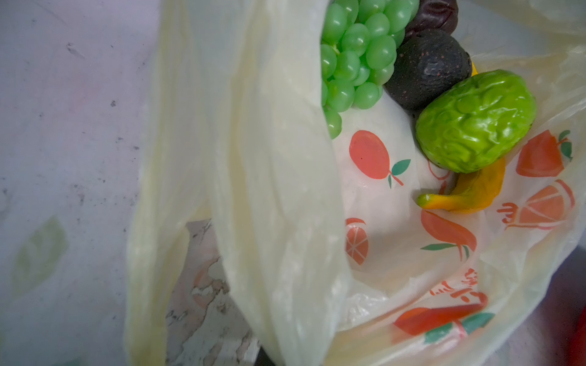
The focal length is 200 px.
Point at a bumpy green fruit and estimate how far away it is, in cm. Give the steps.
Position in the image: (471, 126)
Edges: (452, 87), (502, 155)
Span in pixels = sqrt((502 - 452)^2 + (155 - 87)^2) = 84 px
True span: about 5.9 cm
Depth = focal length * true span / span in pixels = 200 * 5.9 / 84 = 14.0 cm
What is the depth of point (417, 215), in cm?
15.8
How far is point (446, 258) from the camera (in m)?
0.112
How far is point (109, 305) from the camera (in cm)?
9.8
